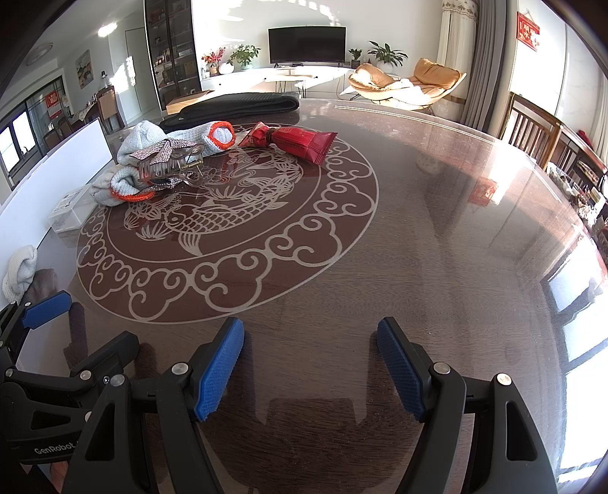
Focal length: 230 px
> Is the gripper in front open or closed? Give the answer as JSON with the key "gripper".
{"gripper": "open"}
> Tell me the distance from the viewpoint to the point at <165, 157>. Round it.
18 centimetres
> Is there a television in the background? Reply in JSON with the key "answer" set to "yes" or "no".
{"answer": "yes"}
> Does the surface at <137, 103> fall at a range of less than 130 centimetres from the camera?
no
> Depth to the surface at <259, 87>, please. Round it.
216 centimetres
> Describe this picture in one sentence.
A gripper with blue pads reaches over a shiny brown table with a round fish pattern, where a red package, some white cloth items and a black folded item lie, with a bright living room behind.
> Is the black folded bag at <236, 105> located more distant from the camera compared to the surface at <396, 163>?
yes
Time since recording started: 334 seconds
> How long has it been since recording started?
334 seconds
